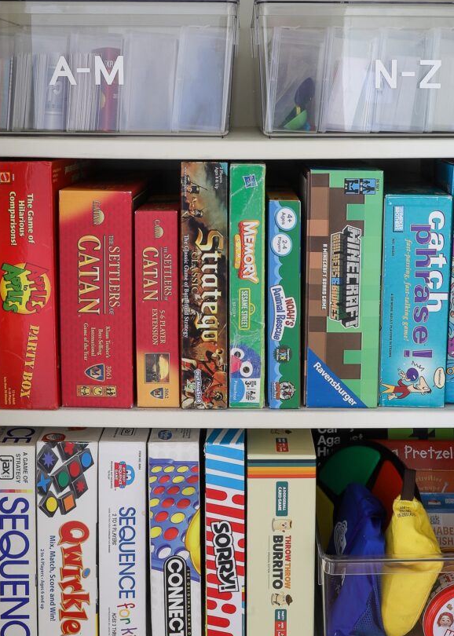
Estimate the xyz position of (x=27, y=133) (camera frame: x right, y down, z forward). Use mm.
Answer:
(-260, -241, 1088)

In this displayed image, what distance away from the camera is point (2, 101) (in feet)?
3.54

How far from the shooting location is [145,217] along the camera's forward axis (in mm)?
1078

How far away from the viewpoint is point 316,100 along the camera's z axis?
1.06 m

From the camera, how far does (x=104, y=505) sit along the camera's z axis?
115 cm

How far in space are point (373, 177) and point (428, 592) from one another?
1.89ft

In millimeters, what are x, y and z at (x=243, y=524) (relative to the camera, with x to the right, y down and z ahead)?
(24, 288, 1143)

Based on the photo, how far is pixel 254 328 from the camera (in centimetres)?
111

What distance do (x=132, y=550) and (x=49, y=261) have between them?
42 cm

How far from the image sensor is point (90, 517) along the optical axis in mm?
1153

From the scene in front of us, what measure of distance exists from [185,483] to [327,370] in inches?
9.9

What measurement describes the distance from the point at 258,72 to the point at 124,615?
776 millimetres

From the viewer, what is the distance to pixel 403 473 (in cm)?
128

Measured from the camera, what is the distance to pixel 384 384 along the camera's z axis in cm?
113

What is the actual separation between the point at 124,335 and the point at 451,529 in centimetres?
61

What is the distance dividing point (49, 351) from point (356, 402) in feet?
1.39

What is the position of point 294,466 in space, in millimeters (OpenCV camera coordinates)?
(92, 202, 1120)

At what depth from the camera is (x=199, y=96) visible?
1065 millimetres
